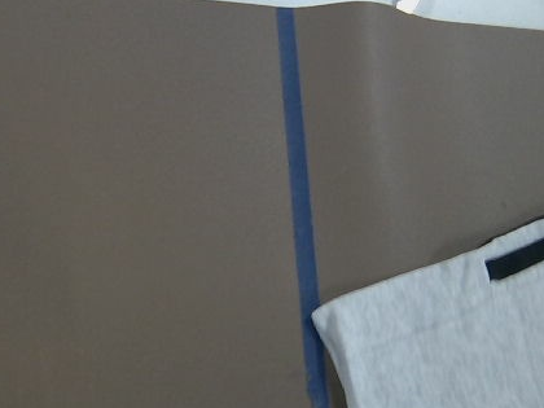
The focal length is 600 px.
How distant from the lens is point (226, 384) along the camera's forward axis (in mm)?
275

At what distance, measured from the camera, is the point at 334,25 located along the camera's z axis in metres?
0.35

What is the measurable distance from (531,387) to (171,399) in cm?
18.6

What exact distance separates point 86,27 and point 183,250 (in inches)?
5.04

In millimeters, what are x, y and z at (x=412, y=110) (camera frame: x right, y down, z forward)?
(79, -53, 352)

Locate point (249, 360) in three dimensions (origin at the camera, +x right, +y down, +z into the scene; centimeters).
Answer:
(-1.1, 7.3, 28.1)

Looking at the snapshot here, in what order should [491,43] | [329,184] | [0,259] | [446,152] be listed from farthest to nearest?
[491,43] > [446,152] > [329,184] > [0,259]

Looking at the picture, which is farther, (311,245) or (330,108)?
(330,108)

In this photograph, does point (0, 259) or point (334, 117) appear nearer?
point (0, 259)

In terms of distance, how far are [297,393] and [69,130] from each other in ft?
0.55

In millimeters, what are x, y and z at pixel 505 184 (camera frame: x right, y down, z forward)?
(132, -11, 356)

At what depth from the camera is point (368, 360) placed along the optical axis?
0.29 m

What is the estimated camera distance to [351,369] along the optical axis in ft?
0.95

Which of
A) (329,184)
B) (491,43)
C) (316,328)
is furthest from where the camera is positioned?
(491,43)

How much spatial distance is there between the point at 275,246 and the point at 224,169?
0.05m

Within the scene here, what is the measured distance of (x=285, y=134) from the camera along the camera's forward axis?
323 mm

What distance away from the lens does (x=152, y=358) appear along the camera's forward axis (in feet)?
0.88

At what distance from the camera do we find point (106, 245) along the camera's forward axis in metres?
0.28

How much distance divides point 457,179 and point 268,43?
13.0 cm

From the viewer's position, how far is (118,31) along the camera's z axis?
1.024 ft

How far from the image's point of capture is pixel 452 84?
0.37m

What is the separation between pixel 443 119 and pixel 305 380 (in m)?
0.17

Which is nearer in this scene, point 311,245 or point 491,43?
point 311,245
